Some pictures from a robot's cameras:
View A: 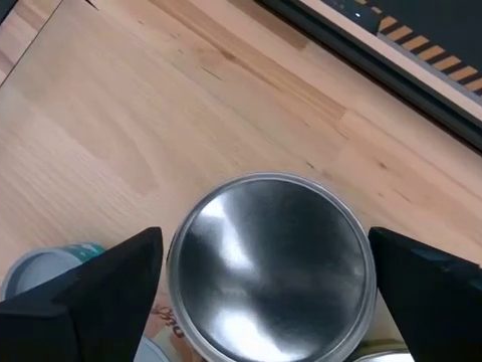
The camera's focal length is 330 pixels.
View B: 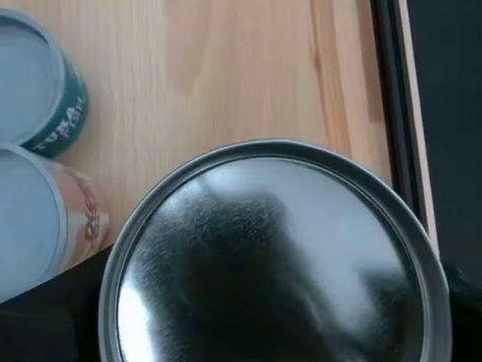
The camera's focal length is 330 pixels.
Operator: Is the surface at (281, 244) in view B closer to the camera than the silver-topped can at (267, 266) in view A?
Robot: yes
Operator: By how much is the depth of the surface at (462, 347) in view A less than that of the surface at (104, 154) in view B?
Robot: 10.6 centimetres
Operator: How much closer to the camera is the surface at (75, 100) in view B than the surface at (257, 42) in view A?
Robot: 20.6 centimetres
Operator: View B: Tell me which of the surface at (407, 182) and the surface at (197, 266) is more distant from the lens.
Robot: the surface at (407, 182)
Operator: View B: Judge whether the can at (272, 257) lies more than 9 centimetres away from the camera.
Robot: no
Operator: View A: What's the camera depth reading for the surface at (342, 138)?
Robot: 33.9 centimetres
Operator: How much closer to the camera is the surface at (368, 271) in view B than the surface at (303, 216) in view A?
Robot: 3.6 centimetres
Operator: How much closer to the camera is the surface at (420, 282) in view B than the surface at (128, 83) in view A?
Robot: 15.7 centimetres
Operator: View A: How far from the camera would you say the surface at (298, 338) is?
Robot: 9.6 centimetres
